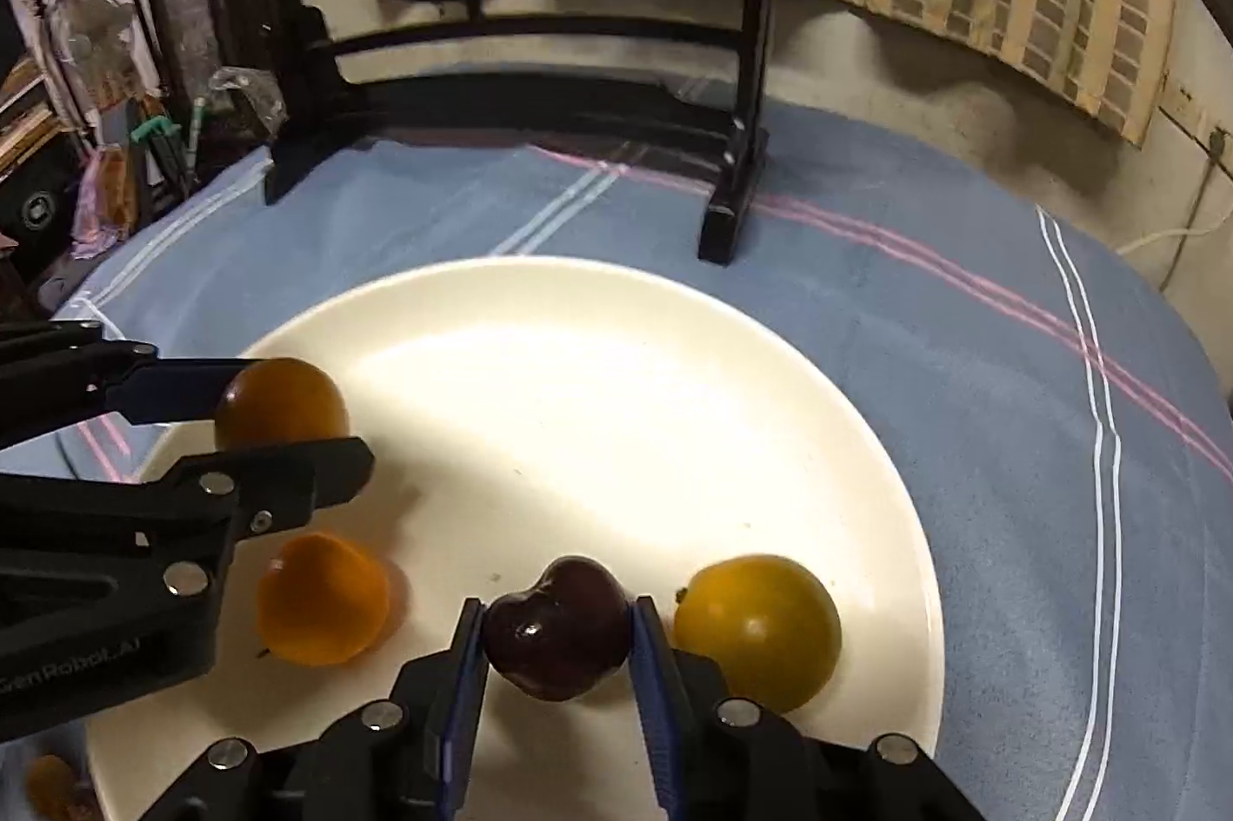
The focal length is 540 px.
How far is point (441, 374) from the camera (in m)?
0.189
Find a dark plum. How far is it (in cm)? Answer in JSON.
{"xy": [556, 629], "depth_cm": 10.4}
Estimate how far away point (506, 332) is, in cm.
19.0
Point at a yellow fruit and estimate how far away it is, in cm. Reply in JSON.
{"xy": [756, 642], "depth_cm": 10.5}
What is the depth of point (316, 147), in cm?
34.2
